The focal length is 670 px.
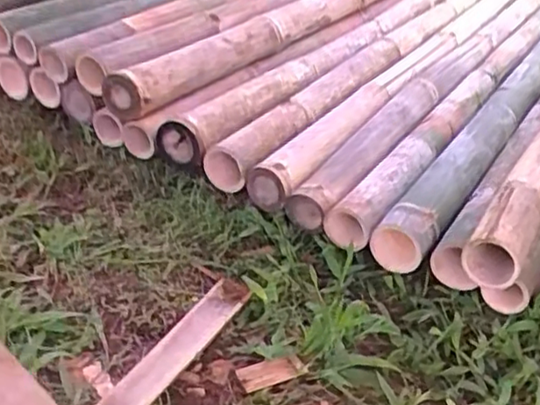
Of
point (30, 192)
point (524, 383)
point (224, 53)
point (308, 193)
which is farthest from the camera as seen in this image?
point (224, 53)

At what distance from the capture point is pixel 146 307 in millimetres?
971

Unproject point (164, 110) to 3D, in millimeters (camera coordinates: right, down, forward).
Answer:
(-191, -168, 1248)

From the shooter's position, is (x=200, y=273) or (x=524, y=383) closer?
(x=524, y=383)

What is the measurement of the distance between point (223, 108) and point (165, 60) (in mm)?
166

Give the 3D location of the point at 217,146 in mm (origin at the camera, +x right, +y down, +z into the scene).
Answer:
(-85, -91, 1118)

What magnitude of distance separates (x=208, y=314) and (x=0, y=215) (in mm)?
403

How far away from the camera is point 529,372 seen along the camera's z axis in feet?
2.920

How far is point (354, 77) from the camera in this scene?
1.491m

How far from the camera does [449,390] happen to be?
0.862 meters

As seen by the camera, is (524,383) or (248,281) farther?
(248,281)

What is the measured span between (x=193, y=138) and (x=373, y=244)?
0.421 m

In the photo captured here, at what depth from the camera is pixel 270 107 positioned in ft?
4.491

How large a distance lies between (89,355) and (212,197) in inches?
15.19

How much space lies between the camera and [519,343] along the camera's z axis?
937 mm

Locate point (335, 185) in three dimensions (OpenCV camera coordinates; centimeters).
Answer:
(10.7, -2.8, 109.3)

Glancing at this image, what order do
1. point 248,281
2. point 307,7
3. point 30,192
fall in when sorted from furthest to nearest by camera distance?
1. point 307,7
2. point 30,192
3. point 248,281

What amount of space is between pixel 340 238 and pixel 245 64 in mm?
622

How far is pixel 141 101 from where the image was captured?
1.202 m

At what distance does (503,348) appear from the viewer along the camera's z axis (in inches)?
36.37

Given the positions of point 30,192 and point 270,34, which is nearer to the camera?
point 30,192

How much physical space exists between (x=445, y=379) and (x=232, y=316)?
0.303 meters

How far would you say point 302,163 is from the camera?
114.0 cm
